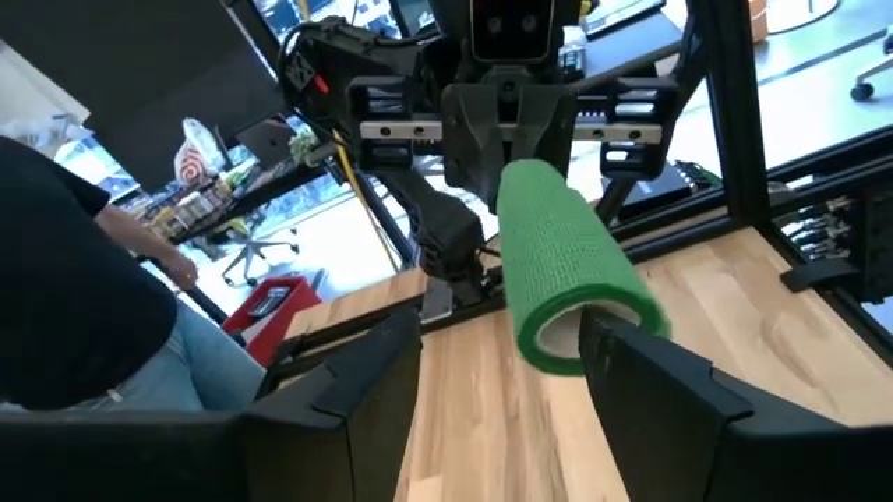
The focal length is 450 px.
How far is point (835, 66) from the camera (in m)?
2.03
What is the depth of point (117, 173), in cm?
345.7
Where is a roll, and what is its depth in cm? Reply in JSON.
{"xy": [568, 272], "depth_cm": 11.4}
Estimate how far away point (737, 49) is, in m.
0.43
